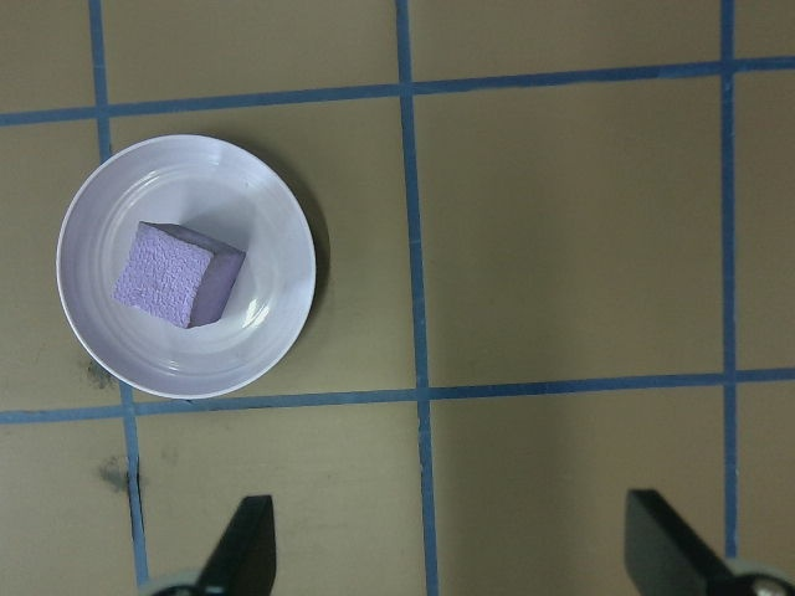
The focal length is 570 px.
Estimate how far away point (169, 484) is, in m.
0.467
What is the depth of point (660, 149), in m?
0.435
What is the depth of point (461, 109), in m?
0.438
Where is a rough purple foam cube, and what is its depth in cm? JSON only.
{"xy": [178, 278], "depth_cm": 38.5}
